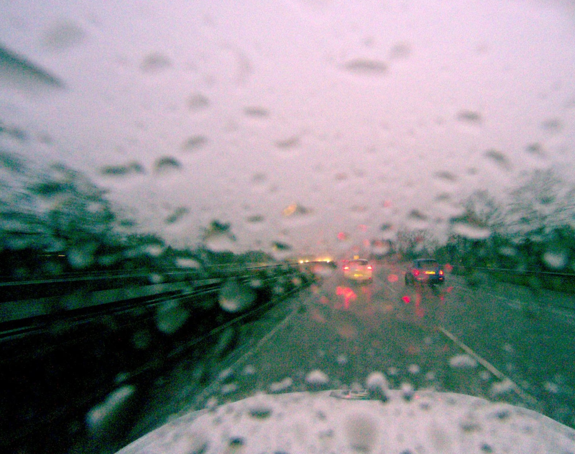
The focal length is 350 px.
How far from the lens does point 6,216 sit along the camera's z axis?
80.5 ft

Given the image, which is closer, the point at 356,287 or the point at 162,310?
the point at 162,310

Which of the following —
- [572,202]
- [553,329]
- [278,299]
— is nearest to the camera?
[553,329]

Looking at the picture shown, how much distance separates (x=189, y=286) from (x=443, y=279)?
11614 millimetres

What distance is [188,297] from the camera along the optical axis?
28.9 ft

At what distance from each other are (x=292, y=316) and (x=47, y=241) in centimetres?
2394

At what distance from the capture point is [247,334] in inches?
289

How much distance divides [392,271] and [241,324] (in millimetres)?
9970

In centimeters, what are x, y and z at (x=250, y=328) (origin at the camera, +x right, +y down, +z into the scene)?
(-76, 222, 794)

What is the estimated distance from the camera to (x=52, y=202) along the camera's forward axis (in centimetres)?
2822

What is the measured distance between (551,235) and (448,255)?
12658mm

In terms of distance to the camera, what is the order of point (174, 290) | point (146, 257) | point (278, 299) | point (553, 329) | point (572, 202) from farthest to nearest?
point (146, 257) → point (572, 202) → point (278, 299) → point (174, 290) → point (553, 329)

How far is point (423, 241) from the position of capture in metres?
16.1

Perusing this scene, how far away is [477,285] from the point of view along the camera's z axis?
49.7ft

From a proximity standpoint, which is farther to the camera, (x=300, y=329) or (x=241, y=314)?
(x=241, y=314)

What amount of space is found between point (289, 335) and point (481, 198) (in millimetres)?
31073

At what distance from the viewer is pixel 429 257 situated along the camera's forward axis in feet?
52.5

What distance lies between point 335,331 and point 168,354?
314 centimetres

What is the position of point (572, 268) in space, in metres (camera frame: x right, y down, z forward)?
(29.63, 4.10, 31.73)

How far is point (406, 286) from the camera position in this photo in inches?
637

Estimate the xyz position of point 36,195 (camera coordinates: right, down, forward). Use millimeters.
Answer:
(-16367, -1920, 27602)

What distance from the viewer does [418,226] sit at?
16.3m

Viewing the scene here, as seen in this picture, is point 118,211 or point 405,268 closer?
point 405,268
